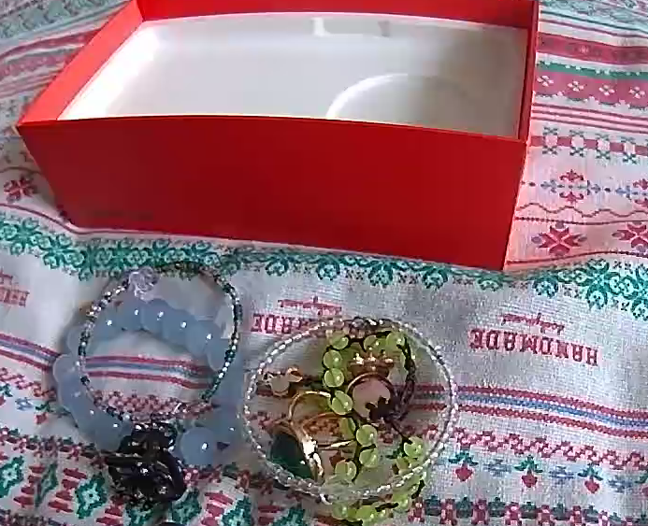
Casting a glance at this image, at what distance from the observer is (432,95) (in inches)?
7.79

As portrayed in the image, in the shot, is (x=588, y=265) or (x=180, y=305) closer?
(x=588, y=265)

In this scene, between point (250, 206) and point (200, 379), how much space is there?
0.06 m

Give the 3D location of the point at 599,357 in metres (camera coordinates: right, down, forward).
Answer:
(0.085, 0.028, 0.161)

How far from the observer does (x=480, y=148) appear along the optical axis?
15.0 centimetres

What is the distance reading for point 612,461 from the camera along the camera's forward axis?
0.14 m

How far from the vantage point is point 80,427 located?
0.18 meters

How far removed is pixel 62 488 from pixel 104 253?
0.10 meters

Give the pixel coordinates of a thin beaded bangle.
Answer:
(158, 340)

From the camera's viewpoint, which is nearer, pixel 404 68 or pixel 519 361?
pixel 519 361

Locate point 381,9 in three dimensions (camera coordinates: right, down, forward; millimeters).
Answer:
(18, -105, 221)

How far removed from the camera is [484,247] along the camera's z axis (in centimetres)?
18.0

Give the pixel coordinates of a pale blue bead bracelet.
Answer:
[93,405]

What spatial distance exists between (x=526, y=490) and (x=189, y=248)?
5.68 inches

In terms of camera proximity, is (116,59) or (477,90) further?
(116,59)

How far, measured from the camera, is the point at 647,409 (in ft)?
0.49

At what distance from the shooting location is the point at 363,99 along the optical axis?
20.3 centimetres

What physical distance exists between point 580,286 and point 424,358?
0.06 m

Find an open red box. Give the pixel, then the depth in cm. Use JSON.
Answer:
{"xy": [290, 180], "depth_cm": 18.1}

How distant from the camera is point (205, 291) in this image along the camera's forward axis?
19.7 centimetres
